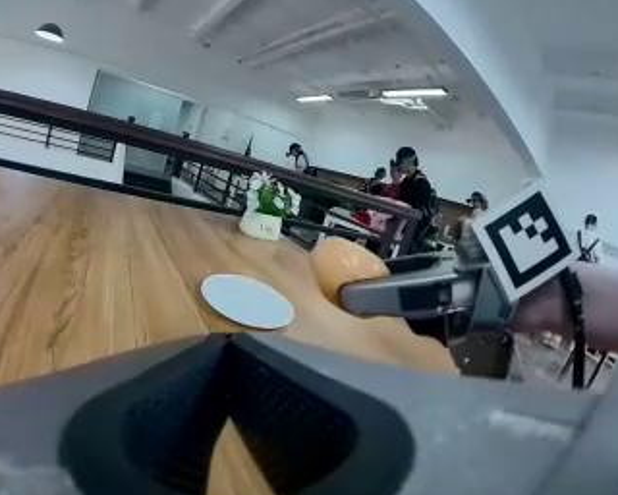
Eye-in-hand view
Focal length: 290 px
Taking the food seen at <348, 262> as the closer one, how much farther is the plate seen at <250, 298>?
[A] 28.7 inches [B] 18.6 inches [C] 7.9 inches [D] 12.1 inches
[C] 7.9 inches
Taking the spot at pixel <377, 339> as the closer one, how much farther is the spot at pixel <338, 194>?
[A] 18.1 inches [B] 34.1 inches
[B] 34.1 inches
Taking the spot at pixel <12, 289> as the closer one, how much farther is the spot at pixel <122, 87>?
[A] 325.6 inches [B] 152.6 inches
[B] 152.6 inches
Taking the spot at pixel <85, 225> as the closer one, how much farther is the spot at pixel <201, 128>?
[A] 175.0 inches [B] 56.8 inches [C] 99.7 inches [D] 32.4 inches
[A] 175.0 inches
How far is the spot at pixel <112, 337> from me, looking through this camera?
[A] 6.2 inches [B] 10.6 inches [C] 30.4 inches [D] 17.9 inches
[B] 10.6 inches
